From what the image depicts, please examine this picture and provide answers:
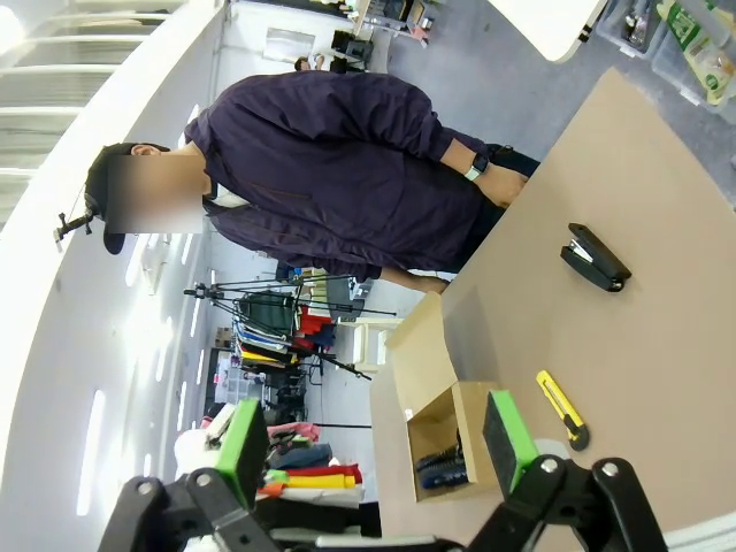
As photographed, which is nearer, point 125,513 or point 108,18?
point 125,513

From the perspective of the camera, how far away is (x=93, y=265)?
2904 millimetres

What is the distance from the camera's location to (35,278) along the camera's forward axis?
1.953 metres

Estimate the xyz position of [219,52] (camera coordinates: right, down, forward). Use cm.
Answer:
(-187.6, -293.5, 445.4)

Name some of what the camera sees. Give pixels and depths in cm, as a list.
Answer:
- box [426,339]: 82.7 cm

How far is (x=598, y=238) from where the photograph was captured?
1.693ft

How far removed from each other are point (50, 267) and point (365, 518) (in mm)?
2399

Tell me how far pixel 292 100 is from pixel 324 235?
0.313m

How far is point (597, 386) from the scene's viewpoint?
1.620 feet

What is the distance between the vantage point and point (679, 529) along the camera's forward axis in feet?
1.022

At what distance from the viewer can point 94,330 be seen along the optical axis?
9.902 ft

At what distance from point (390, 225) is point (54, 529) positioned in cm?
315.8

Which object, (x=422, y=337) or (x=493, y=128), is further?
(x=493, y=128)

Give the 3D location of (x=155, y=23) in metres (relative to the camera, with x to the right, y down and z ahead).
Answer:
(-2.396, -2.955, 3.612)

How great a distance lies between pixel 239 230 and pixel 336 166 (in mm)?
289

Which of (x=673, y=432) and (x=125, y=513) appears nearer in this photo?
(x=125, y=513)

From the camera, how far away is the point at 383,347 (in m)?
3.304

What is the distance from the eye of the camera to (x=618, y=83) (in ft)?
1.574
